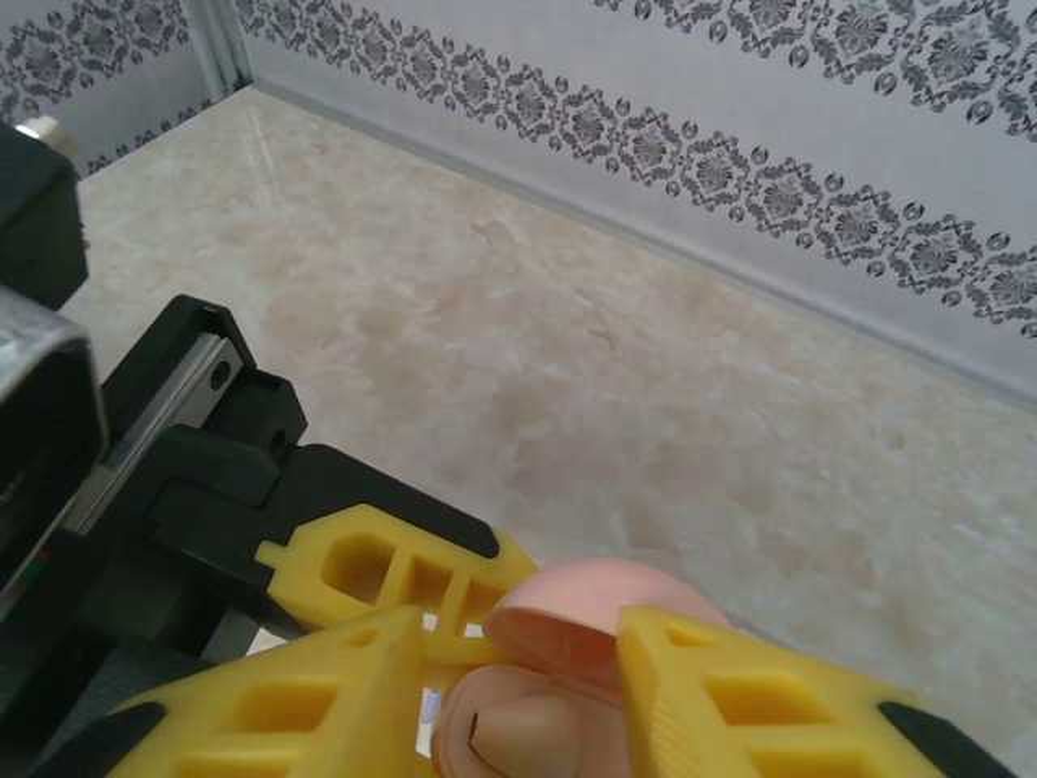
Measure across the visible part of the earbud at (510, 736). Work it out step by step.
Physical span: about 1.7 cm
Edge pixels: (470, 736), (577, 736)
Span in the image = 577 - 470 = 107 px
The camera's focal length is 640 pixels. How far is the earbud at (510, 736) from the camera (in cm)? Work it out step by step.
Distance = focal length * physical span / span in the image = 640 * 1.7 / 107 = 10.2 cm
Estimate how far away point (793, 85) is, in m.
0.454
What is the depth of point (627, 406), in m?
0.471
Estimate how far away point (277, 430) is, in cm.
13.9
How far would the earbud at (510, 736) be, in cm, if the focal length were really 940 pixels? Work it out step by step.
Distance = focal length * physical span / span in the image = 940 * 1.7 / 107 = 14.9 cm
